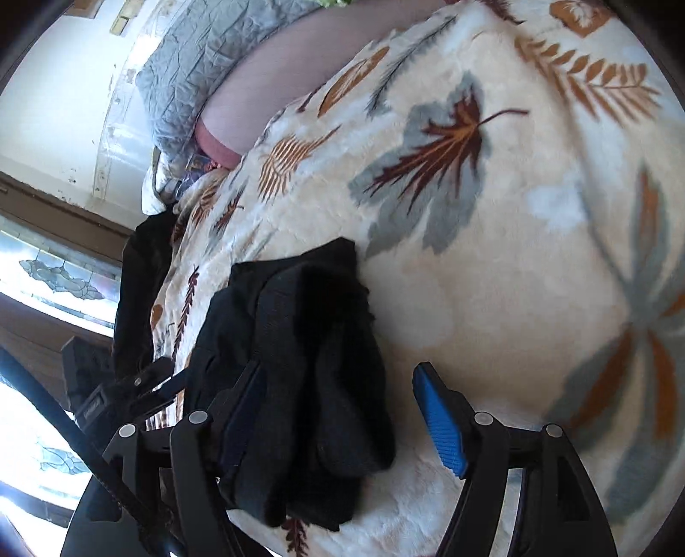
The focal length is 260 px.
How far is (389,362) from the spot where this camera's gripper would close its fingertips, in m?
0.03

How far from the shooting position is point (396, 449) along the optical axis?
0.366 feet

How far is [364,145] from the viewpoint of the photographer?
21.1cm

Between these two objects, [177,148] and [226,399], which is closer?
[226,399]

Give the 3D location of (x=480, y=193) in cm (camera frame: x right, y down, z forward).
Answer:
(7.8, -5.6, 12.1)

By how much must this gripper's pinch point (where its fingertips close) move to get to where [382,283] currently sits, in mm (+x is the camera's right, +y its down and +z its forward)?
(25, -43, 25)

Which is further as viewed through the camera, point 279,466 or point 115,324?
point 115,324

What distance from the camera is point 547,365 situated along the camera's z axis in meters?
0.08

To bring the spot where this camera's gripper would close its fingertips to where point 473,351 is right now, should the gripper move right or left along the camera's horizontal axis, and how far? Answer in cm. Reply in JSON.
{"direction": "right", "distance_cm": 5.8}

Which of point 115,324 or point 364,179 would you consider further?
point 115,324

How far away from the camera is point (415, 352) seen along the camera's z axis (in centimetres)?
12.5

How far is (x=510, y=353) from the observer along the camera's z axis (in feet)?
0.30

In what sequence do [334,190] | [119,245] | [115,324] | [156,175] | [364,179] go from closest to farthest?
[364,179], [334,190], [115,324], [156,175], [119,245]

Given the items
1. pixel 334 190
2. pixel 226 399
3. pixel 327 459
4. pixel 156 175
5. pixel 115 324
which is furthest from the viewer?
pixel 156 175

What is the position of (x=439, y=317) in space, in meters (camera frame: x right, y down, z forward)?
(0.049, 0.011, 0.121)

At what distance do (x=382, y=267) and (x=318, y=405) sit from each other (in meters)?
0.09

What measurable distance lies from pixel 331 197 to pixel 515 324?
0.18m

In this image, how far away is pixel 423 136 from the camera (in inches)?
6.52

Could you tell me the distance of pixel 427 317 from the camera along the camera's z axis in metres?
0.13

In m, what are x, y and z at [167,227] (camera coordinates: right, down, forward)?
(-0.591, -0.236, 0.752)

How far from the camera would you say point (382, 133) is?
198 millimetres

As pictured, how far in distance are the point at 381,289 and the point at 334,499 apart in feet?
0.40

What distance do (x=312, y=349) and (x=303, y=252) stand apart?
0.373 feet

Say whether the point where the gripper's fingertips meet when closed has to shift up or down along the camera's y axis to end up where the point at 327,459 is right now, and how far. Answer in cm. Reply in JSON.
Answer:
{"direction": "down", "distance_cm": 4.2}

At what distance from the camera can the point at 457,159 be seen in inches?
5.46

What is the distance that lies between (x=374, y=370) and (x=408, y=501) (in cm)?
7.2

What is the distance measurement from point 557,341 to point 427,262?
8.1 cm
